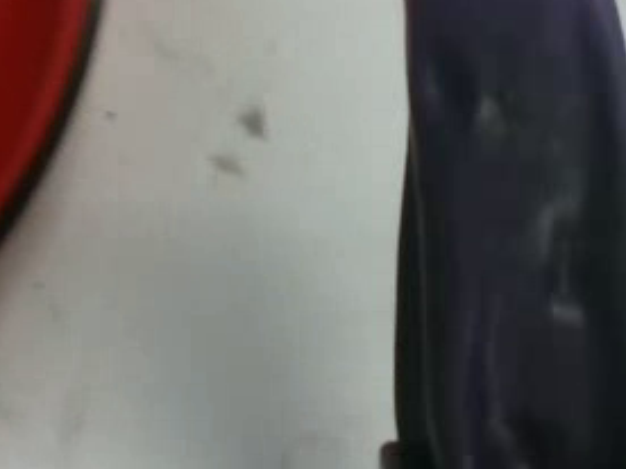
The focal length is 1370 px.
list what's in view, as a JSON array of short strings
["red object with a curved dark rim", "shiny dark purple-black object", "whitish surface with dark marks"]
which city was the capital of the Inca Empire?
Cusco
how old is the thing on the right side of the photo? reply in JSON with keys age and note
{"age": null, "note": "can't tell its age from a photo"}
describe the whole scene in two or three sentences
A blurry close view of a whitish surface with a few dark smudges. A shiny dark purple-black object fills much of the right side, and part of a red object with a curved dark rim shows at the upper left. Both are cut off by the frame, so it's hard to say exactly what they are.
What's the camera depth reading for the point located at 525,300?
14.8cm.
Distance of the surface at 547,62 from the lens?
14.9cm.
